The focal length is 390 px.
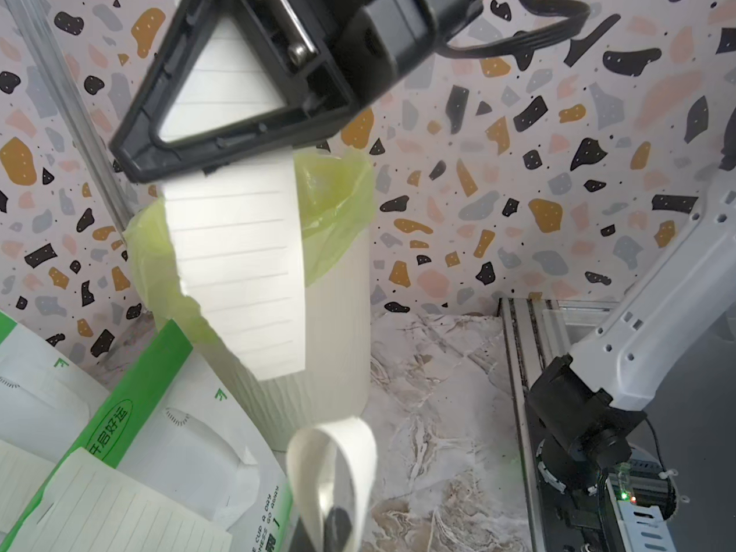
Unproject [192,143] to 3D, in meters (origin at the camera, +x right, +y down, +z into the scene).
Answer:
(-0.060, -0.041, 0.130)

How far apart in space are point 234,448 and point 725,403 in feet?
2.019

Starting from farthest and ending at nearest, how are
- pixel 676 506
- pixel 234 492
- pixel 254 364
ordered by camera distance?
pixel 676 506
pixel 234 492
pixel 254 364

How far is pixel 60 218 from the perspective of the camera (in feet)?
2.075

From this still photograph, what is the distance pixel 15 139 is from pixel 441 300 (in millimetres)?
746

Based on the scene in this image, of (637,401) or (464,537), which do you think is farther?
(464,537)

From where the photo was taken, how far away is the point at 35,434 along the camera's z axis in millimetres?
352

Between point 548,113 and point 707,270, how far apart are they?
0.322 metres

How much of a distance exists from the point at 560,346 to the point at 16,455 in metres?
0.700

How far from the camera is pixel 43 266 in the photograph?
602 mm

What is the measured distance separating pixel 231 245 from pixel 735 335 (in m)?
0.776

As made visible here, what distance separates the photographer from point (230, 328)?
153 mm

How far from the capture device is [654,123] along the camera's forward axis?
0.572m

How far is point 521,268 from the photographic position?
27.83 inches

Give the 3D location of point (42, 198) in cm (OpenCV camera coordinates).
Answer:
(-53.7, -12.0, 60.2)

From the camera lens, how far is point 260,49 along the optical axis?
13.1cm

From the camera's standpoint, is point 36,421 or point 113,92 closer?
point 36,421

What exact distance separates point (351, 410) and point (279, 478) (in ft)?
0.435

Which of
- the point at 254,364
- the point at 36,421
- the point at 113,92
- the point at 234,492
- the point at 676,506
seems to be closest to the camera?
the point at 254,364

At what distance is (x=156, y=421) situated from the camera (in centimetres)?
27.5

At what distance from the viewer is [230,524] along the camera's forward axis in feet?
1.003

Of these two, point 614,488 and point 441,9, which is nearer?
point 441,9

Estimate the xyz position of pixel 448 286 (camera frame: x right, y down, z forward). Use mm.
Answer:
(144, 22, 743)
